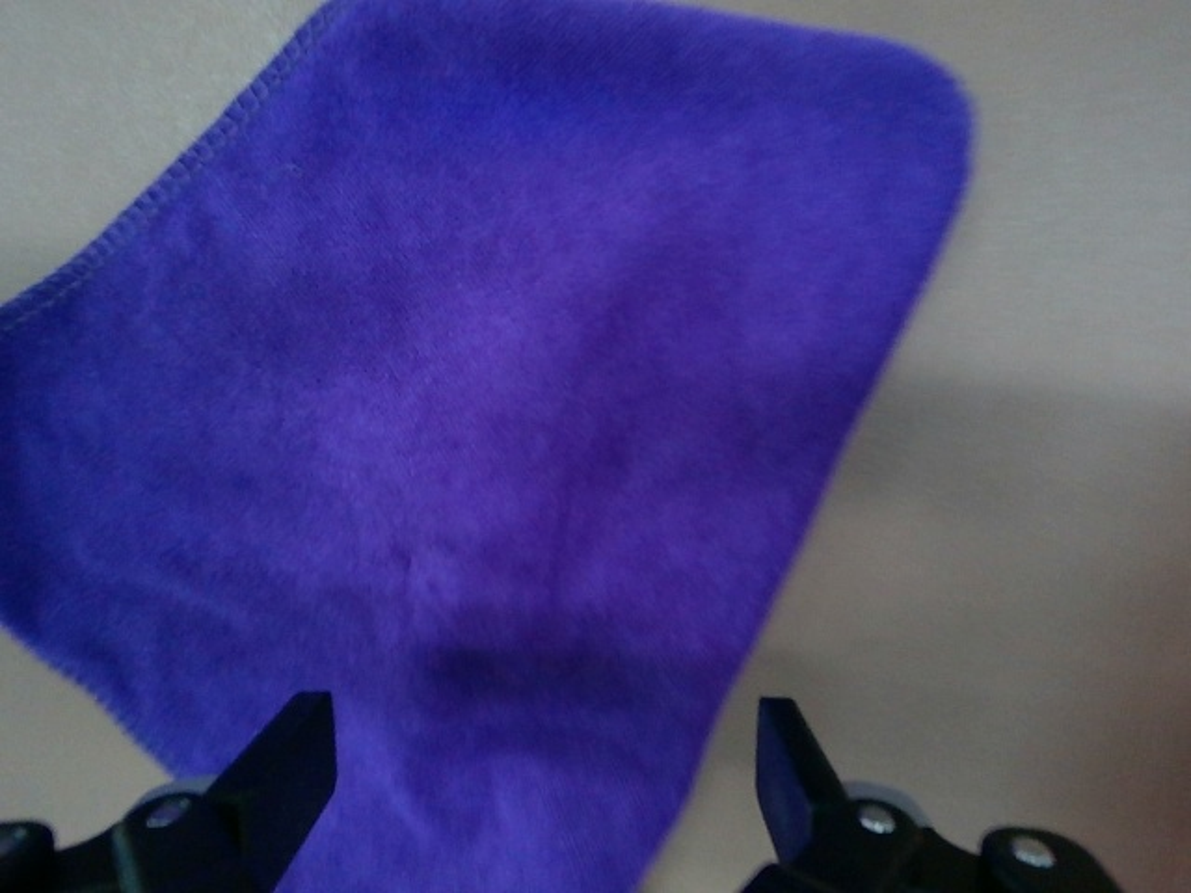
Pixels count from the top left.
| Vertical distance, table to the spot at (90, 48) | 0.0 cm. |
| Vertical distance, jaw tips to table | 3.3 cm. |
